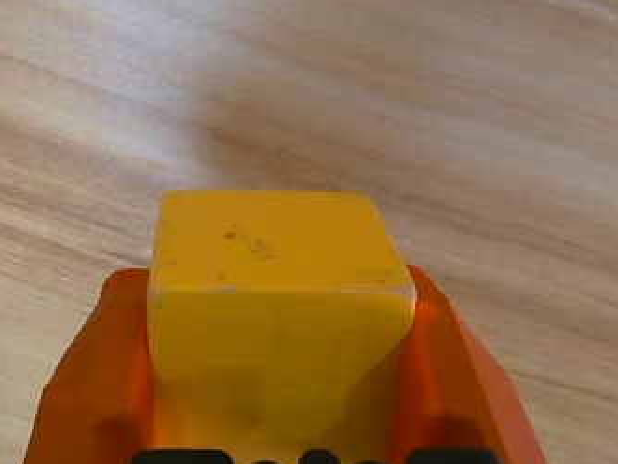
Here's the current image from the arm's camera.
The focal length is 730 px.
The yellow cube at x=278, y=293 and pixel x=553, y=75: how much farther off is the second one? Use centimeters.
6.2 cm
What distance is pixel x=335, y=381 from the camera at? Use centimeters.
12.4 cm
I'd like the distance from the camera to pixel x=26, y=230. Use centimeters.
19.2 cm
